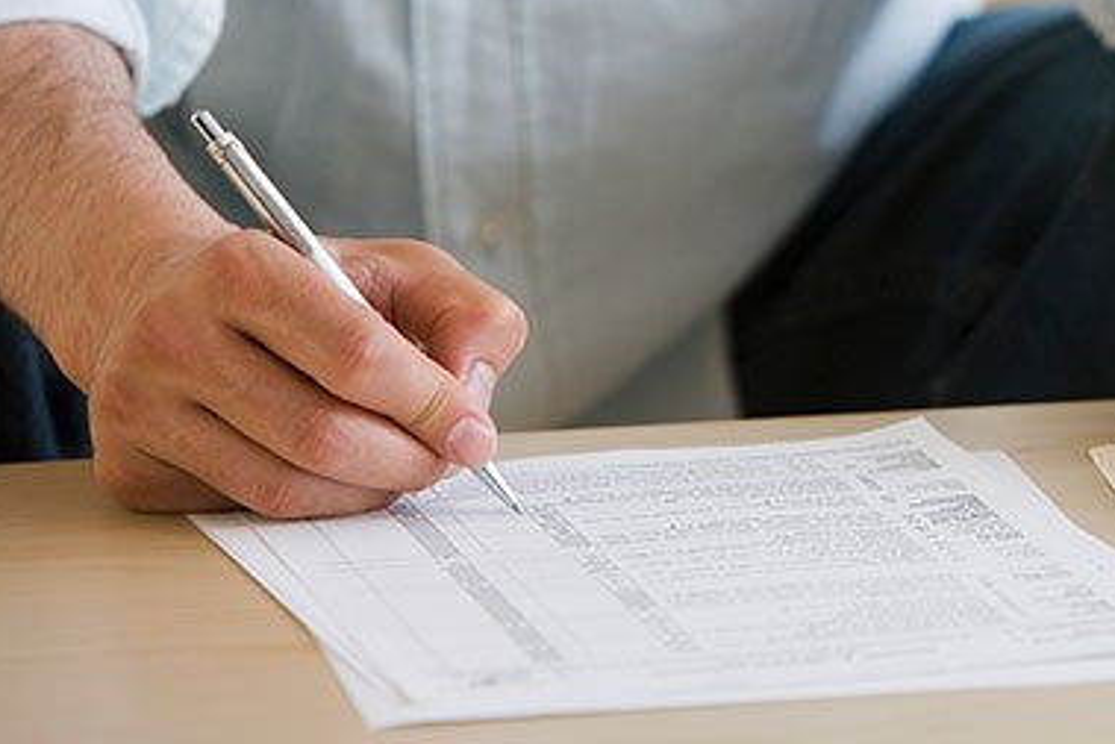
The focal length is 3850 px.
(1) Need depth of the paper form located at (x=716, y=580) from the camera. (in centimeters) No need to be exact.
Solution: The depth is 100 centimeters.
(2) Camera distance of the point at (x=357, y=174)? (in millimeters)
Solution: It's 1586 millimeters away.
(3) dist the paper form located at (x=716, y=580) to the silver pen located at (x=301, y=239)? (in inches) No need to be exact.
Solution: I'd say 6 inches.
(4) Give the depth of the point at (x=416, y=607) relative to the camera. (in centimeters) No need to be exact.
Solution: Roughly 98 centimeters from the viewpoint.
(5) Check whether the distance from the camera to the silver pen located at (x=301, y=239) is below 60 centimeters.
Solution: No.
